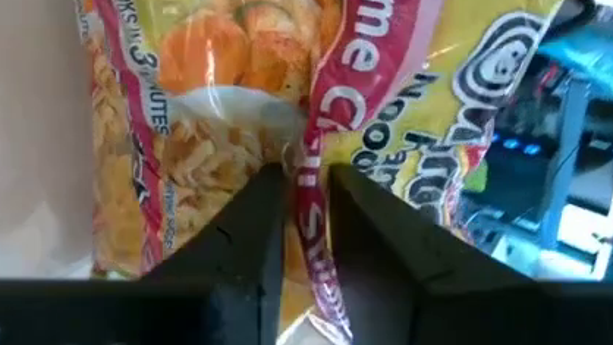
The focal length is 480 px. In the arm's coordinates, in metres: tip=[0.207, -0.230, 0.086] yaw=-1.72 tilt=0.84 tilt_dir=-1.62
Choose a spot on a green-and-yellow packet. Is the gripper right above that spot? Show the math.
Green-and-yellow packet: at (286, 43)
Where the gripper would land: (99, 106)
Error right in the picture: about -0.010 m (measured in the arm's xy plane; from this camera angle, the point appears right of the landing spot)
Error up in the picture: about 0.034 m
Picture right, in the arm's axes = (cos(yaw), sin(yaw)) = (cos(-1.72), sin(-1.72)) = (-0.149, -0.989)
Picture up, in the arm's axes = (-sin(yaw), cos(yaw)) = (0.989, -0.149)
Move = error right * picture right + error up * picture up = -0.010 * (-0.149, -0.989) + 0.034 * (0.989, -0.149) = (0.035, 0.005) m
Goal = tip + move = (0.207, -0.230) + (0.035, 0.005) = (0.242, -0.225) m
Distance to move = sqrt(0.035^2 + 0.005^2) = 0.035 m
Lined up (within 0.02 m)? 0.035 >= 0.02, so no
